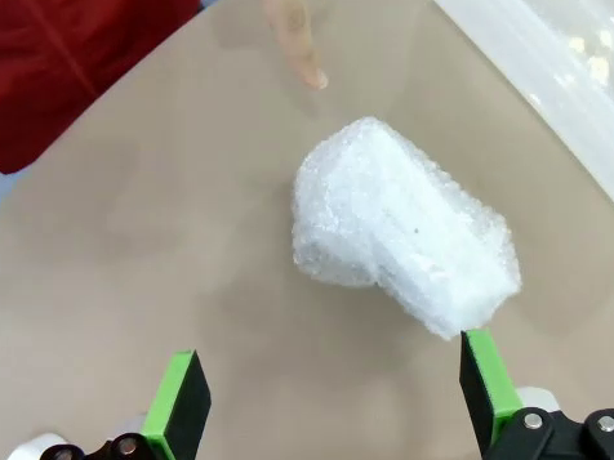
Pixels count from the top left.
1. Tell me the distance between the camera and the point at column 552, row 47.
I'd say 25.8 cm.
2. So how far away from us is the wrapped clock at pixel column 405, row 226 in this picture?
26.0 cm.
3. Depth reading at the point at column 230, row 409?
Somewhere near 32.6 cm.
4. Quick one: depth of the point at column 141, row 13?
It's about 40.4 cm away.
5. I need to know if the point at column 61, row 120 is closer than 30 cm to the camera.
No.
